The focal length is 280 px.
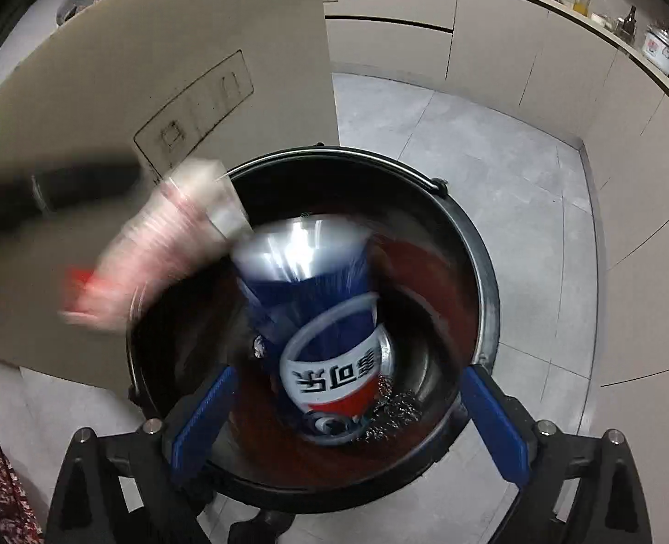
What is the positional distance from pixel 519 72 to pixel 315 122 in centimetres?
127.4

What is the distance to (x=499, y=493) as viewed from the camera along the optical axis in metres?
0.542

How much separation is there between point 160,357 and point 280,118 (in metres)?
0.417

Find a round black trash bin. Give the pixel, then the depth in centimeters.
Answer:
(478, 264), 15.2 centimeters

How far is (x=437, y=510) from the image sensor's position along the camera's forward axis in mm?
555

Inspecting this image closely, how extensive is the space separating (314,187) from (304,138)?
0.369 m

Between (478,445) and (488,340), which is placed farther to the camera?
(478,445)

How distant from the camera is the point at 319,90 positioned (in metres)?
0.492

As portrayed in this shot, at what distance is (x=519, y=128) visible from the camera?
1.162 metres

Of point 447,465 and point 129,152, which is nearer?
point 129,152

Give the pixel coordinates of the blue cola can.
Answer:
[326,332]

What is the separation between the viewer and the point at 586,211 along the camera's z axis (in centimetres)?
90.7

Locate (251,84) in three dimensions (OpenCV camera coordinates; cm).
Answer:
(-12.3, -27.3, 33.3)

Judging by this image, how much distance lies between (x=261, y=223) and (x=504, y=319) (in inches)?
32.56

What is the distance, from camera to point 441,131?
116.5cm

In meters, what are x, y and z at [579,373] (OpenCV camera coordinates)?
(0.841, 0.339, 0.651)

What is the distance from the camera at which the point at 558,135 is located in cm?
110.0

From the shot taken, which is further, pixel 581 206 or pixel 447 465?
pixel 581 206

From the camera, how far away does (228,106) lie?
0.320 metres

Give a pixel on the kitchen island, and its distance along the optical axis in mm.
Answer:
(160, 84), 210 mm
